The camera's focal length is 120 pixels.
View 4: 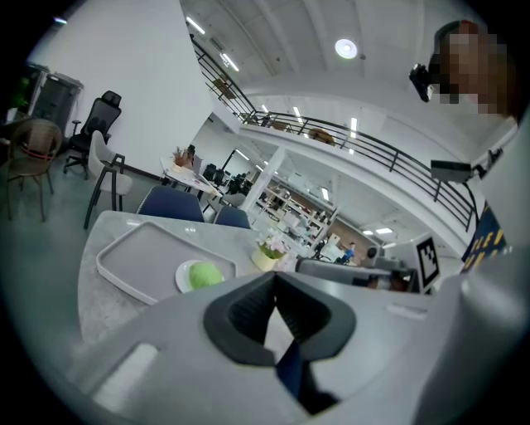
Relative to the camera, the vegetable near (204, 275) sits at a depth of 29 cm.
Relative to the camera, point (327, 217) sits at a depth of 285 cm.
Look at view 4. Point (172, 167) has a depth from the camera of 105 cm.
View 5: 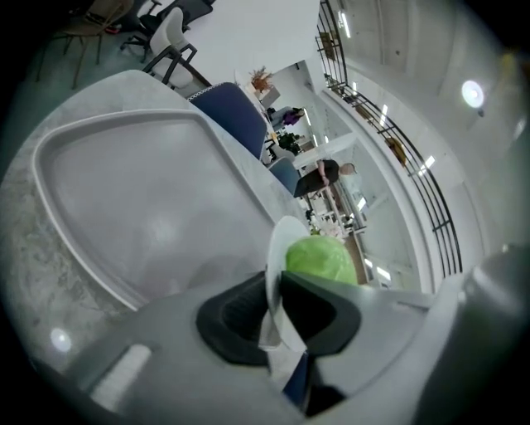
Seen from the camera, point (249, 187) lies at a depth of 28 cm.
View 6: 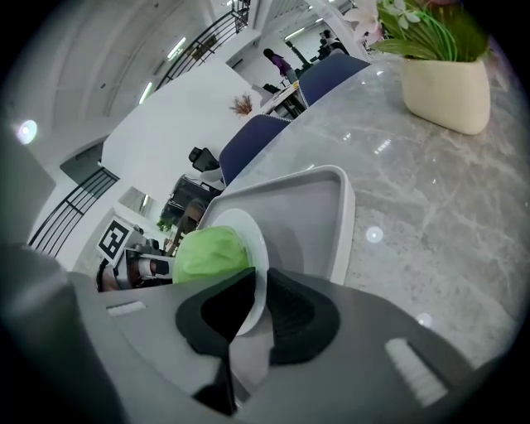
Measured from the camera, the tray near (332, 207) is 11 cm away.
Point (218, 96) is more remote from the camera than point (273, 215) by 168 cm.
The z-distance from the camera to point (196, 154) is 227 cm.
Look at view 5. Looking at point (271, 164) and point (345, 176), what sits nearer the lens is point (271, 164).
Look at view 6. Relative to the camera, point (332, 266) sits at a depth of 8 cm.
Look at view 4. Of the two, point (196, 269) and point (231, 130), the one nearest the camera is point (196, 269).
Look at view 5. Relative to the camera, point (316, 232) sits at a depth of 46 cm.
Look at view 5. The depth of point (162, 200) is 12 cm.
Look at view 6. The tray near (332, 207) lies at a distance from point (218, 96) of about 292 cm.
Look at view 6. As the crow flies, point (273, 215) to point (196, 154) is 274 cm.
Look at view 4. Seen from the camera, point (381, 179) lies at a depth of 207 cm.
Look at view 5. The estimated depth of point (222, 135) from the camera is 30 cm.
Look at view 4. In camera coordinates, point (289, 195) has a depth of 354 cm.
